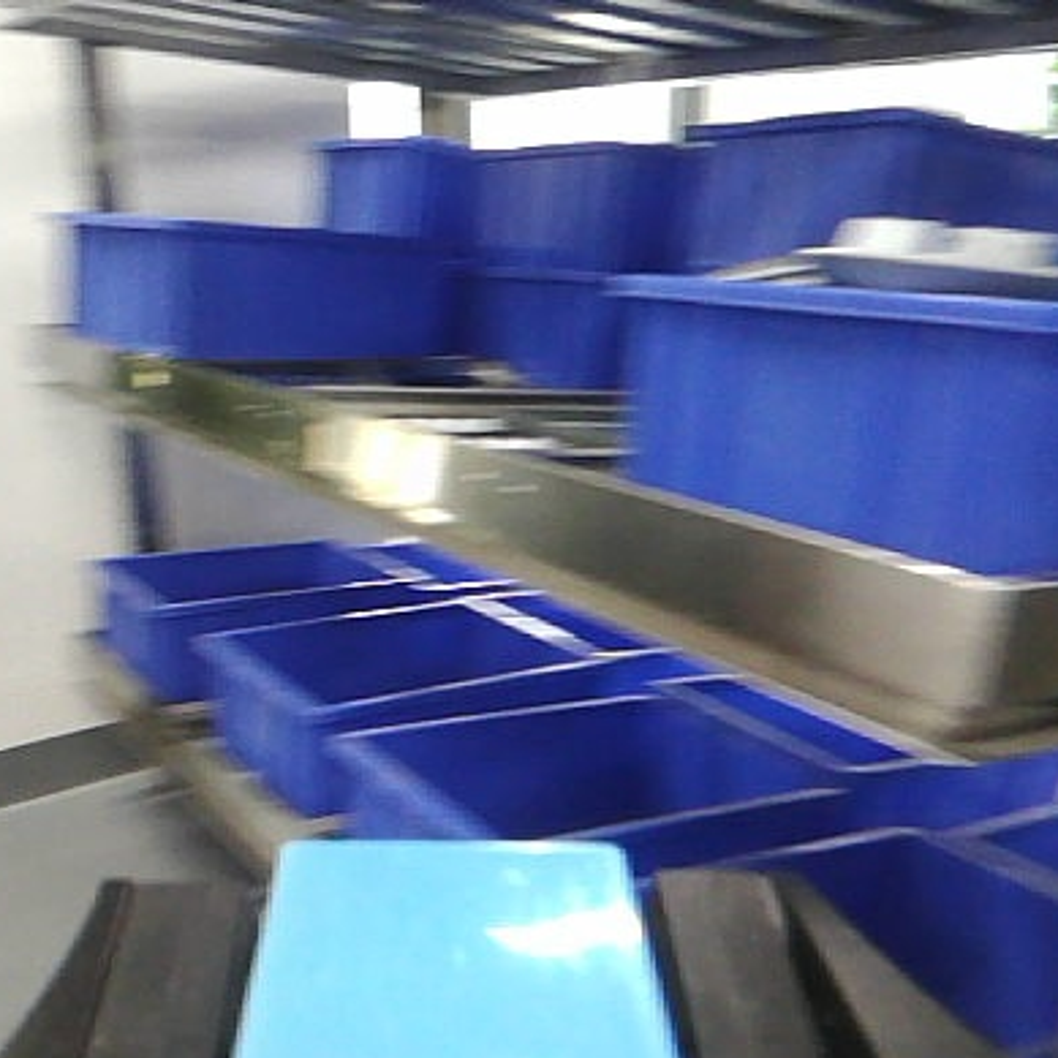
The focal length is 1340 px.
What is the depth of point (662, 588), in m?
0.95
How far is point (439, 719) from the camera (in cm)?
158.0
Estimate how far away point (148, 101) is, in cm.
217.4
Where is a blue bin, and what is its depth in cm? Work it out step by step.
Position in the image: (996, 436)
Edge pixels: (892, 548), (907, 295)
Apparent size = sqrt((907 - 892)^2 + (548 - 295)^2) = 253 px
Real size ≈ 15.2 cm
Distance from the camera = focal length * real size / apparent size = 1340 * 15.2 / 253 = 80.5 cm
